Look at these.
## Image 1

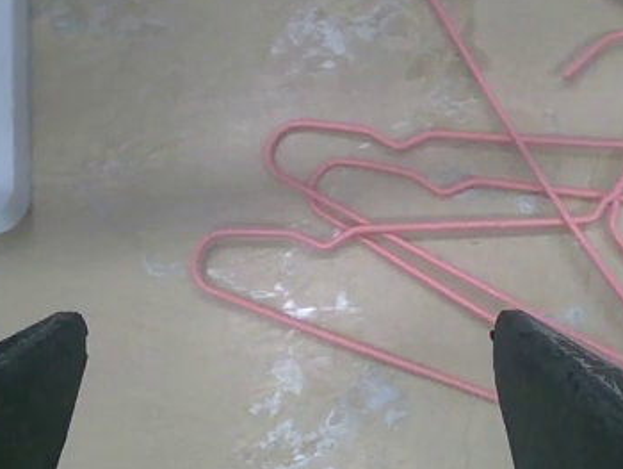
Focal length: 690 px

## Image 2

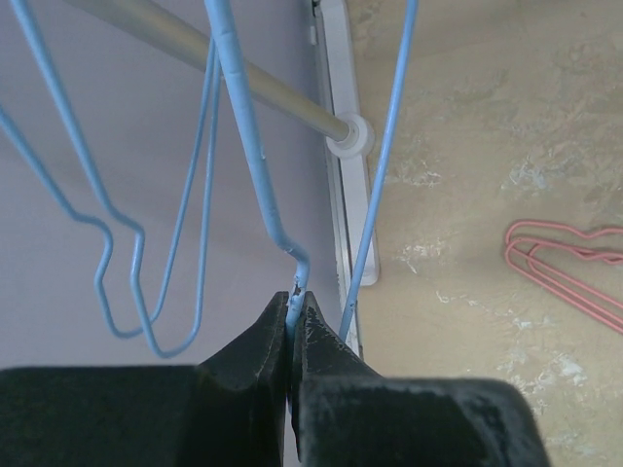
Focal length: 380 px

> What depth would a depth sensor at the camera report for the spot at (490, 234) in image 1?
Approx. 37.9 centimetres
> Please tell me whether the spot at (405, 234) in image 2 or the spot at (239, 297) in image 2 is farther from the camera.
The spot at (405, 234) in image 2
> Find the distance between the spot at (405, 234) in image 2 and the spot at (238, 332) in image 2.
Approx. 23.7 centimetres
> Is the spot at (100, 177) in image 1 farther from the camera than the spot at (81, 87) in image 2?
Yep
